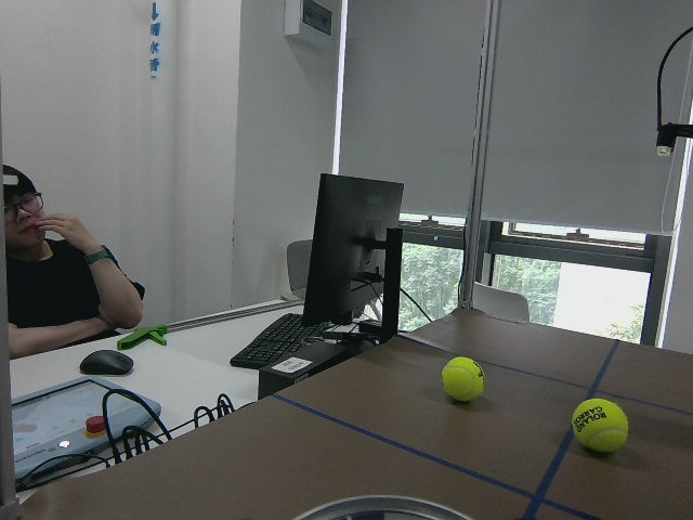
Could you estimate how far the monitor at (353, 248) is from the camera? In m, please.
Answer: 1.18 m
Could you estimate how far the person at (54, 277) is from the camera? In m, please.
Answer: 1.42 m
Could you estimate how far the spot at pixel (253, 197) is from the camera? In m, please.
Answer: 2.45 m
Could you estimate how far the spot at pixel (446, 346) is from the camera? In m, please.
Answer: 1.07 m
